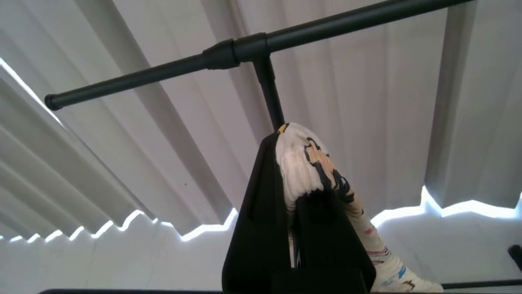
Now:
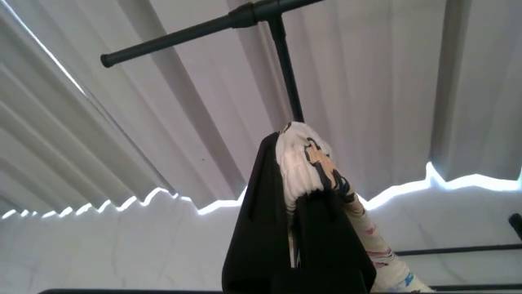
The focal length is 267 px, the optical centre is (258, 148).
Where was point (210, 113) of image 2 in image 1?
[191, 138]
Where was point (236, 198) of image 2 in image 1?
[222, 223]
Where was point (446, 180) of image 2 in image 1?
[442, 206]
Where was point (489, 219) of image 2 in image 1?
[488, 249]
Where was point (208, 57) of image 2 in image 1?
[188, 79]
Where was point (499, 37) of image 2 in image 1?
[499, 65]
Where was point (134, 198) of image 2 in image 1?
[111, 223]
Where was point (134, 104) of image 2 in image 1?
[107, 128]
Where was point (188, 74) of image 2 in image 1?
[167, 97]
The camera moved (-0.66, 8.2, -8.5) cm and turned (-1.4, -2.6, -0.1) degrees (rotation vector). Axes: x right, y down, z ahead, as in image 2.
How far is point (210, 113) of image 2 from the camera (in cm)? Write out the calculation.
In image 1: (191, 138)
Lens distortion: small
Without the rotation = (191, 138) rotated by (1.4, 2.6, 0.1) degrees = (204, 131)
Shift in y = 131 - 113 = 18 px
Pixels from centre = 131 - 148 = -17 px
Depth = (focal length * move down - pixels from centre * move ahead) / shift = (267 * 8.2 - (-17) * (-8.5)) / 18 = (2189.4 - 144.5) / 18 = 2044.9 / 18 = 113.6 cm
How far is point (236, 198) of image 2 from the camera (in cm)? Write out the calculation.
In image 1: (222, 223)
Lens distortion: small
Without the rotation = (222, 223) rotated by (1.4, 2.6, 0.1) degrees = (234, 216)
Shift in y = 216 - 198 = 18 px
Pixels from centre = 216 - 148 = 68 px
Depth = (focal length * move down - pixels from centre * move ahead) / shift = (267 * 8.2 - 68 * (-8.5)) / 18 = (2189.4 - (-578)) / 18 = 2767.4 / 18 = 153.7 cm
